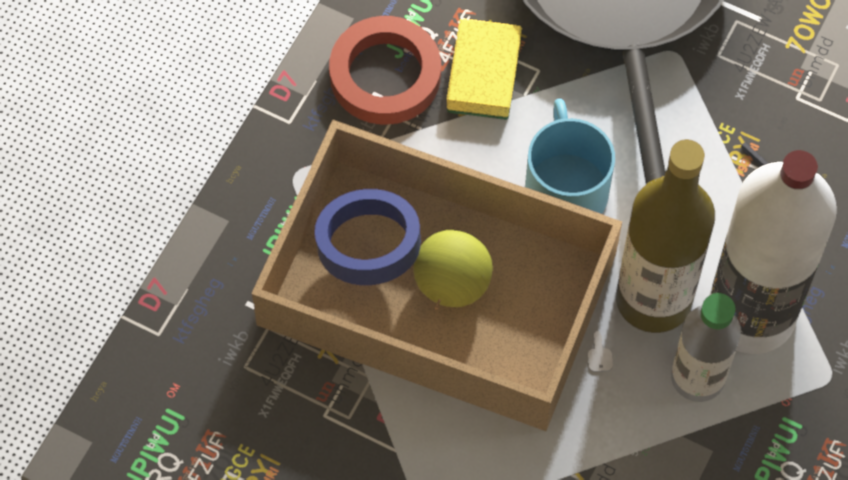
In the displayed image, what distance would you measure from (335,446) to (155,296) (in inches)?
9.33

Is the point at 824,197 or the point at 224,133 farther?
the point at 224,133

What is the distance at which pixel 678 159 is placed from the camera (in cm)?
194.8

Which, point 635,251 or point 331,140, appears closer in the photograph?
point 635,251

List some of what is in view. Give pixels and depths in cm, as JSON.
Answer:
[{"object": "mug", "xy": [571, 161], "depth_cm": 228.2}, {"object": "sponge", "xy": [484, 69], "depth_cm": 230.3}]

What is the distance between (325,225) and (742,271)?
1.321ft

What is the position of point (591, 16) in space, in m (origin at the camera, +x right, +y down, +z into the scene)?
(0.174, -0.232, 2.355)

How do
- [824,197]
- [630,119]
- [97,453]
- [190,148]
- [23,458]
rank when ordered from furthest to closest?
[190,148]
[23,458]
[630,119]
[97,453]
[824,197]

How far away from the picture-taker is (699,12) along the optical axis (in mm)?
2342

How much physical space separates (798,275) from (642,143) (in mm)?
255

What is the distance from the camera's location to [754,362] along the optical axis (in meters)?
2.19

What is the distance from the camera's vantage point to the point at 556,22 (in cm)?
235.2

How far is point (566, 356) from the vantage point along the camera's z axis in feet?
6.93

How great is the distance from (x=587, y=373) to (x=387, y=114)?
335mm

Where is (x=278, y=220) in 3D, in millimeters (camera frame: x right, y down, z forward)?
(-145, -19, 2257)

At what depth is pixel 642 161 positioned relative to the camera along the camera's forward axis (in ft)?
7.27

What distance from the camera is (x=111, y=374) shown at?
2.19 m

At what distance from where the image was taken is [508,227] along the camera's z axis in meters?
2.25
